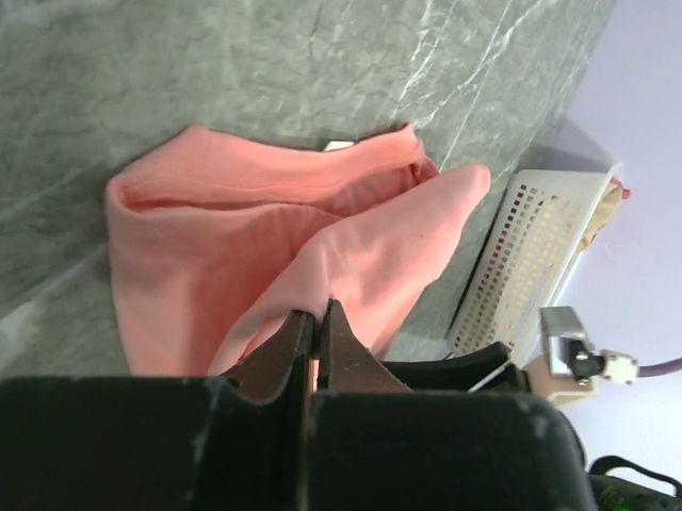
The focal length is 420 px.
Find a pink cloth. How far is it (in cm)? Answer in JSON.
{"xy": [236, 231], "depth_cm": 18.0}
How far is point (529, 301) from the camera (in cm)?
51.7
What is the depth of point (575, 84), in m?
0.602
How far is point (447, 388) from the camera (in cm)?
34.1
